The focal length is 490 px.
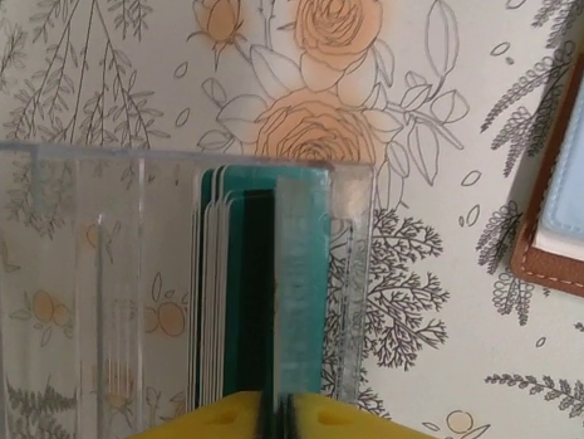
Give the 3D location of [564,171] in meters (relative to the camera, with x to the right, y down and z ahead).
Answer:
(0.067, -0.012, 0.123)

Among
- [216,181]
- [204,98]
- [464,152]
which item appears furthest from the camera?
[204,98]

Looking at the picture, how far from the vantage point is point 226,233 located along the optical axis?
0.103 m

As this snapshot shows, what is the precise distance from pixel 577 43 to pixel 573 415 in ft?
0.325

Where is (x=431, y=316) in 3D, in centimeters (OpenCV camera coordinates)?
(4.1, 2.9, 14.6)

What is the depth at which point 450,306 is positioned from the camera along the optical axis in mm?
144

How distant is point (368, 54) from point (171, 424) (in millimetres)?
114

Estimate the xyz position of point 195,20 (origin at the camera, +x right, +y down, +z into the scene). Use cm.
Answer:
(-3.2, -6.5, 16.1)

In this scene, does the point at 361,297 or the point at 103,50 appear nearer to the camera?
the point at 361,297

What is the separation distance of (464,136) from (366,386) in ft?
0.266

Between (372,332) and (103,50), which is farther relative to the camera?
(103,50)

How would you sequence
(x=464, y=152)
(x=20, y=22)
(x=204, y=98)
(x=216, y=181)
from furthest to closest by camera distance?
(x=20, y=22)
(x=204, y=98)
(x=464, y=152)
(x=216, y=181)

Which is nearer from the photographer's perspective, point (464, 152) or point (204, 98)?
point (464, 152)

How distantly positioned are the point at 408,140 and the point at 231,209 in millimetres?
65

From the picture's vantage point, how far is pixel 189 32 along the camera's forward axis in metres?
0.162

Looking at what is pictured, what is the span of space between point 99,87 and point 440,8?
0.117 meters

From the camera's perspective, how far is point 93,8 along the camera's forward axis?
0.568ft

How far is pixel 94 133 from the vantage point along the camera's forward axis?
7.01 inches

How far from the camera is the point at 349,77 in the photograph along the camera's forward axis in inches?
5.78

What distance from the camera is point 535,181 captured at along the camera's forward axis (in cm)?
13.4

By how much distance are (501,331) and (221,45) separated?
0.399 ft

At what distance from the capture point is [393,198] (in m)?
0.146

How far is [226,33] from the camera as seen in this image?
15.8 cm
